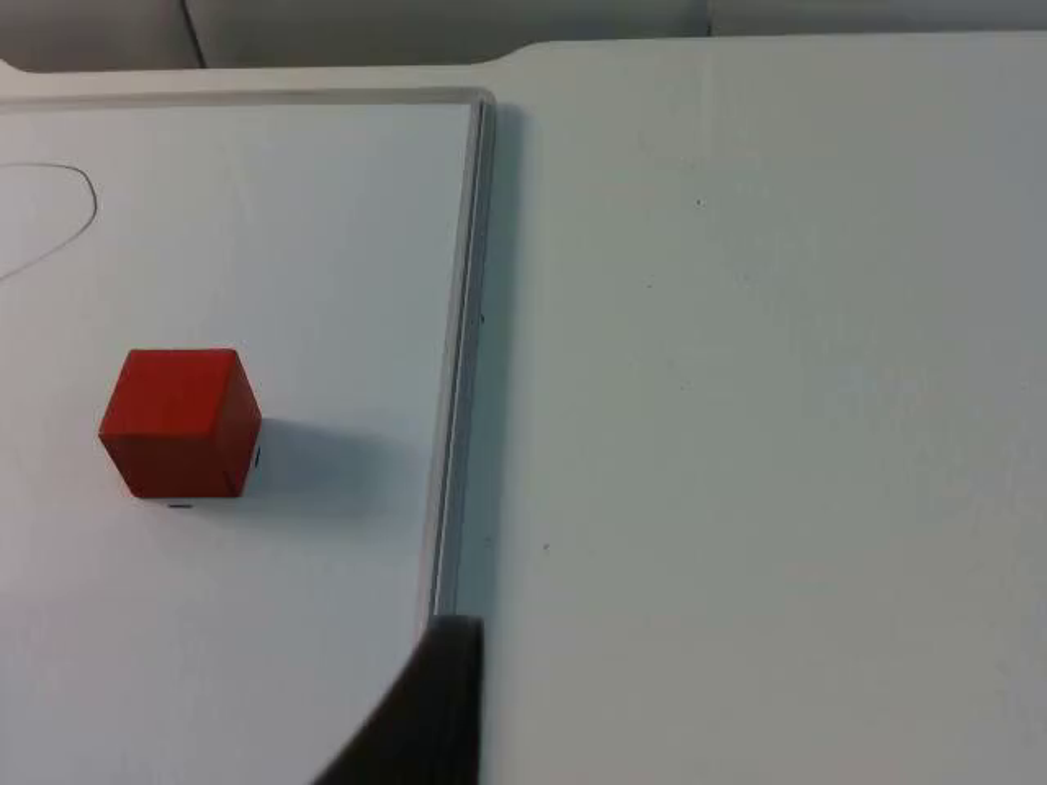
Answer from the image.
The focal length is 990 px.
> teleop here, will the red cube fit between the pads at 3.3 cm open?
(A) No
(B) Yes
A
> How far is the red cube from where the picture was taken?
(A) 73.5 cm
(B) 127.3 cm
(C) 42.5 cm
C
